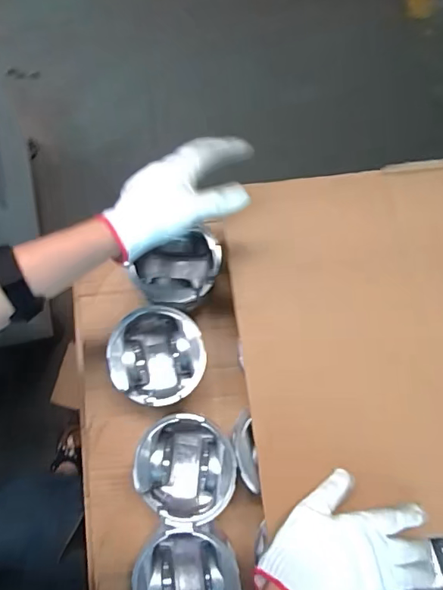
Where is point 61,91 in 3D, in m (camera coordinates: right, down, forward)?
(-0.561, -0.712, 1.553)

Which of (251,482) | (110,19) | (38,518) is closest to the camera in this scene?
(251,482)

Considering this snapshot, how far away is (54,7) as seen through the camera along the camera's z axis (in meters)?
1.510

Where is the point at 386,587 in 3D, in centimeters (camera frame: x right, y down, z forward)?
(14.5, 26.2, 45.6)

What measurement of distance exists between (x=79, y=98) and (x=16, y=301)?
1.402 metres

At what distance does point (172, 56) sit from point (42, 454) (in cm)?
137.2

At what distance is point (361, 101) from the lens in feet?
5.766

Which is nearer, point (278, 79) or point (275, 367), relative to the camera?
point (275, 367)

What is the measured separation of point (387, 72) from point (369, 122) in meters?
0.173

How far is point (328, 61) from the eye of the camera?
5.713ft

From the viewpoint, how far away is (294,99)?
175.9cm

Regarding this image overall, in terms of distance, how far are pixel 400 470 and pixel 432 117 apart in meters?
1.530

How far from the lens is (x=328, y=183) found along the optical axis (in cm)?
57.2

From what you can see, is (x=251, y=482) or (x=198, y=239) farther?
(x=198, y=239)

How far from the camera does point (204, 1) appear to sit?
1.646m

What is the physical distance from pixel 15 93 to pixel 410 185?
1478 mm

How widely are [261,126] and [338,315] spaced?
1.351m

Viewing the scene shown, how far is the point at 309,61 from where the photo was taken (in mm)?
1736

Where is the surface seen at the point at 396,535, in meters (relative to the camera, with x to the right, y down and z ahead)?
(0.161, 0.226, 0.478)

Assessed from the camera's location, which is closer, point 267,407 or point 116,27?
point 267,407

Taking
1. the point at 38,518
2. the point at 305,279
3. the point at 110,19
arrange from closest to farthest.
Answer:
1. the point at 305,279
2. the point at 38,518
3. the point at 110,19

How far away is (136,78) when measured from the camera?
5.247ft

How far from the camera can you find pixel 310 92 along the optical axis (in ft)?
5.753
